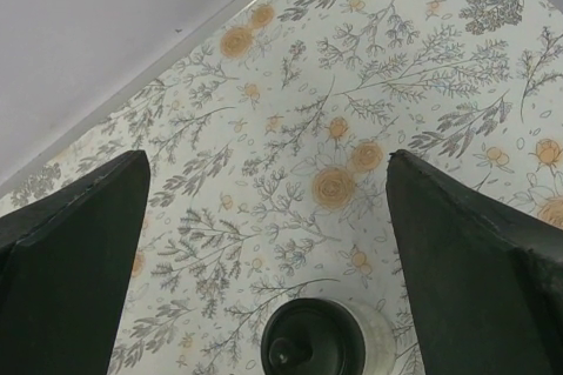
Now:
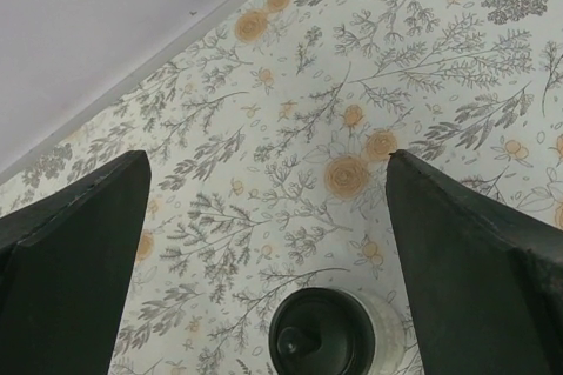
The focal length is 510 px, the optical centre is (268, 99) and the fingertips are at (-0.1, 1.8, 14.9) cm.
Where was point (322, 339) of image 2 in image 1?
[313, 349]
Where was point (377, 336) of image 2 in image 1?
[368, 345]
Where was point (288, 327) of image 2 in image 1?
[279, 338]
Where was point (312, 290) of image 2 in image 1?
[302, 301]
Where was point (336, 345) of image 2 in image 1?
[327, 354]
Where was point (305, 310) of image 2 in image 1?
[295, 321]
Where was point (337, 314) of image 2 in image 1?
[328, 323]
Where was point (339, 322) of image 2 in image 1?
[329, 332]
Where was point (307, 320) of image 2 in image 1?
[298, 330]
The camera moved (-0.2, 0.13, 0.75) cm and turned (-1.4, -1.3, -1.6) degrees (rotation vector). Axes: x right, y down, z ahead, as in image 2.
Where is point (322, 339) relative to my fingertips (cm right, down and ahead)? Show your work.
Match in image 1: (313, 349)
Lens distortion: small
Corrected for the turn = (313, 349) rotated by (1.4, 1.3, 1.6) degrees = (317, 336)
Shift in x = 317 − 322 = -5 px, too small to triangulate
Estimated depth ≈ 29.7 cm
Right of the camera = (x − centre x) × depth ÷ focal length = (322 − 268) × 29.7 ÷ 510 = 3.1 cm
Down from the camera = (y − centre y) × depth ÷ focal length = (339 − 99) × 29.7 ÷ 510 = 14.0 cm
From the fingertips = (right, down, depth) − fingertips = (3.1, 14.0, 29.7) − (-0.1, 1.8, 14.9) = (3.2, 12.2, 14.8) cm
If I closed now, would that point be between the fingertips? no
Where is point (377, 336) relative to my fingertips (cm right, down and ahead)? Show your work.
Match in image 1: (368, 345)
Lens distortion: small
Corrected for the turn = (368, 345) rotated by (1.4, 1.3, 1.6) degrees = (372, 334)
Shift in x = 372 − 377 = -5 px, too small to triangulate
Estimated depth ≈ 31.0 cm
Right of the camera = (x − centre x) × depth ÷ focal length = (377 − 268) × 31.0 ÷ 510 = 6.6 cm
Down from the camera = (y − centre y) × depth ÷ focal length = (336 − 99) × 31.0 ÷ 510 = 14.4 cm
From the fingertips = (right, down, depth) − fingertips = (6.6, 14.4, 31.0) − (-0.1, 1.8, 14.9) = (6.7, 12.6, 16.1) cm
If I closed now, would that point be between the fingertips? no
